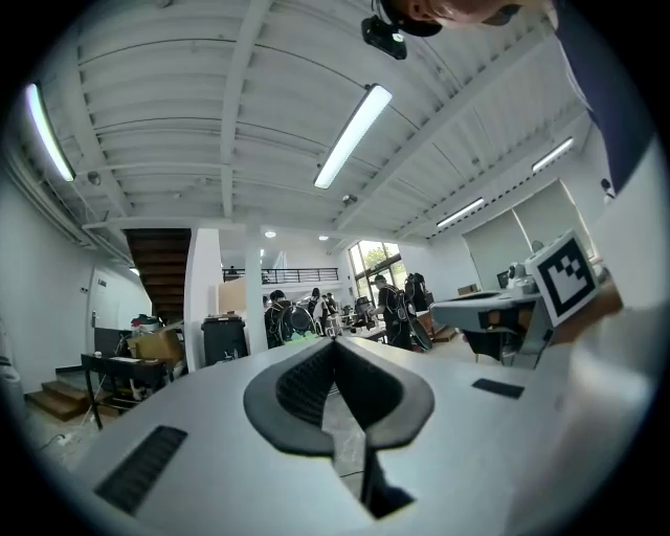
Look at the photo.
[request] Compute the norm of the vector from the surface at (474, 242) to the surface at (352, 206). (Unit: cm)
[reply] 382
[request] does the surface at (474, 242) exceed 800 centimetres in distance from the camera
[reply] no
[request] Does the surface at (455, 353) appear closer to the camera than the surface at (254, 332) in this picture?
[reply] no
